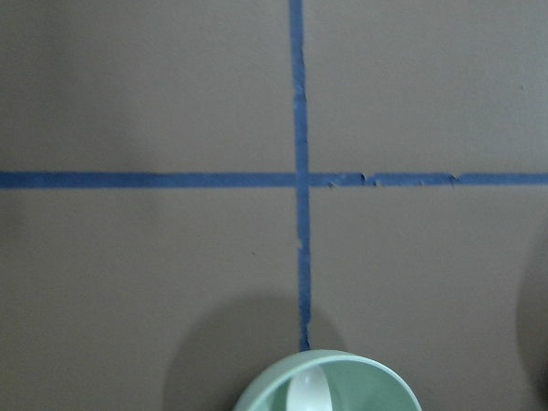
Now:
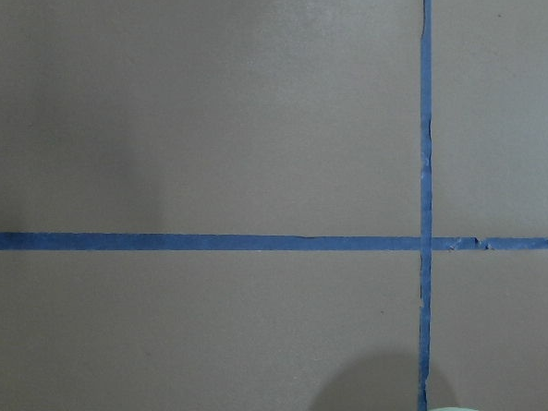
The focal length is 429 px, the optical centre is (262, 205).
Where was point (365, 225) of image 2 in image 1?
[229, 162]
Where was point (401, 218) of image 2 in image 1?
[272, 153]
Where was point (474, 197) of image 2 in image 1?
[359, 129]
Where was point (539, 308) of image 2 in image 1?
[439, 247]
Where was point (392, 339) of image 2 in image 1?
[265, 282]
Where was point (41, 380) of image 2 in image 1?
out of view
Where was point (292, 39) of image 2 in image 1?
out of view
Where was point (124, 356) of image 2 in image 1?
out of view
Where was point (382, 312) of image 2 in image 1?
[252, 254]
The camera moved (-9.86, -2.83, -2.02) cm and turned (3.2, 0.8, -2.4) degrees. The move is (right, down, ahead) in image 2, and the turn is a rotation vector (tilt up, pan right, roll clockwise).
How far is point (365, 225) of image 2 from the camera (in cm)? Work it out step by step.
In image 1: (229, 162)
Lens distortion: small
Corrected for the turn = (229, 162) rotated by (-3.2, -0.8, 2.4) degrees = (224, 185)
Parallax in x = 224 − 365 = -141 px
Pixels from centre = 224 − 262 = -38 px
Depth = (focal length × move right − pixels from centre × move ahead) / parallax = (429 × (-9.86) − (-38) × (-2.02)) / (-141) = (-4229.94 − 76.76) / (-141) = -4306.7 / (-141) = 30.5 cm
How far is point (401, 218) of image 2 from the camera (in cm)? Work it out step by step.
In image 1: (272, 153)
Lens distortion: small
Corrected for the turn = (272, 153) rotated by (-3.2, -0.8, 2.4) degrees = (268, 178)
Parallax in x = 268 − 401 = -133 px
Pixels from centre = 268 − 262 = 6 px
Depth = (focal length × move right − pixels from centre × move ahead) / parallax = (429 × (-9.86) − 6 × (-2.02)) / (-133) = (-4229.94 − (-12.12)) / (-133) = -4217.82 / (-133) = 31.7 cm
